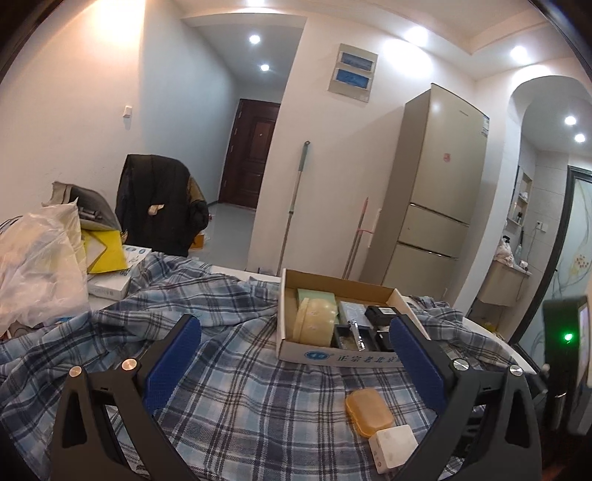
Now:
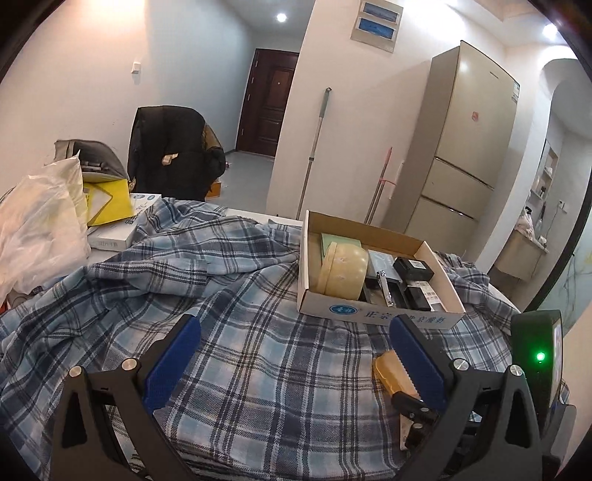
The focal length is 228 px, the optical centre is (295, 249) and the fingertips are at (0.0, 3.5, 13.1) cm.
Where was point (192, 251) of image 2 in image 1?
[182, 305]
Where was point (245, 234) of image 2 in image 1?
[229, 291]
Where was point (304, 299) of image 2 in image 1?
[282, 348]
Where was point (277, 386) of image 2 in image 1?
[260, 420]
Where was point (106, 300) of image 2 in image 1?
[107, 343]
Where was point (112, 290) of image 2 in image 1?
[112, 335]
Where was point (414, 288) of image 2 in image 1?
[384, 332]
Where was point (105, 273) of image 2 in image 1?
[107, 320]
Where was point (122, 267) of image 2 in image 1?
[122, 315]
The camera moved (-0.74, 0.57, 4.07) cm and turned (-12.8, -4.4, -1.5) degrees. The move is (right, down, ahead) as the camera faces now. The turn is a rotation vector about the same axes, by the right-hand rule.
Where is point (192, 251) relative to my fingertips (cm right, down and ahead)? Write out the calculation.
In image 1: (182, 305)
Lens distortion: too large to triangulate
Estimated depth ≈ 25.4 cm
Right of the camera ≈ -12.4 cm
Down from the camera ≈ 0.2 cm
From the fingertips = (right, down, depth) − fingertips = (-12.4, 0.2, 25.4) − (0.0, 3.5, 13.1) = (-12.4, -3.3, 12.3) cm
Between the fingers? no
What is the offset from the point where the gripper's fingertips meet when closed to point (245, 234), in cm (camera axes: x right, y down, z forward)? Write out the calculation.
In image 1: (229, 291)
Lens distortion: small
Corrected for the turn = (229, 291) rotated by (12.8, 4.4, 1.5) degrees = (248, 238)
Shift in y = 238 − 234 = 4 px, too small to triangulate
Estimated depth ≈ 31.8 cm
Right of the camera ≈ -7.2 cm
Down from the camera ≈ -2.2 cm
From the fingertips = (right, down, depth) − fingertips = (-7.2, -2.2, 31.8) − (0.0, 3.5, 13.1) = (-7.2, -5.7, 18.7) cm
Between the fingers? no
